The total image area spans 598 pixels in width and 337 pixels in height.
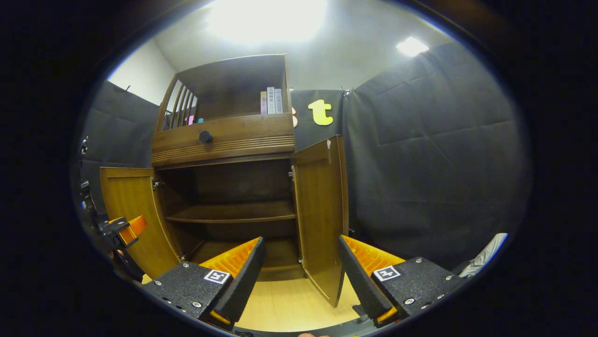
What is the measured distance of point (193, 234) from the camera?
55.1 cm

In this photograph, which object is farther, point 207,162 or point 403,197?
point 403,197

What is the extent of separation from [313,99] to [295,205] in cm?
110.4

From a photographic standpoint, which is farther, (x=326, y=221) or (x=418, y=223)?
(x=418, y=223)

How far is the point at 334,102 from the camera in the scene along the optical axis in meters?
1.186

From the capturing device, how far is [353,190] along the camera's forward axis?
0.975m

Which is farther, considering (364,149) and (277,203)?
(364,149)

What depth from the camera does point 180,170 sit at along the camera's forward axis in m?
0.526

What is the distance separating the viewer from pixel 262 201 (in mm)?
651

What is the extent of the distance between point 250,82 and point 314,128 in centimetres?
63.0

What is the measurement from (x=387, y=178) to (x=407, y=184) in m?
0.140

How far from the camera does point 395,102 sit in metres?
0.673

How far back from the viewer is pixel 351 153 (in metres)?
1.026

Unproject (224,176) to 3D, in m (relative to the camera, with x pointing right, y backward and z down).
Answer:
(-0.380, -0.688, 0.023)

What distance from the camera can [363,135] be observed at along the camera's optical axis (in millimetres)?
925

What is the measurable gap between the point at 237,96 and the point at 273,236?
94.2 cm

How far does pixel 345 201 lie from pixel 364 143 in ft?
2.770

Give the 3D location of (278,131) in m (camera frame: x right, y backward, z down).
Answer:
(-0.068, -0.449, -0.144)

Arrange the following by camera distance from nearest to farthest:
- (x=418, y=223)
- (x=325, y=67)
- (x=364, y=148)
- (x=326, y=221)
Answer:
(x=326, y=221)
(x=418, y=223)
(x=364, y=148)
(x=325, y=67)

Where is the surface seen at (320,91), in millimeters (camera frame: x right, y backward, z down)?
(188, -1193, -855)

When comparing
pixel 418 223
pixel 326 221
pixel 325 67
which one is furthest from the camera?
pixel 325 67

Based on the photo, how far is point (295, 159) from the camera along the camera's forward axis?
1.351ft

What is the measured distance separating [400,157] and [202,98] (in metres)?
1.251
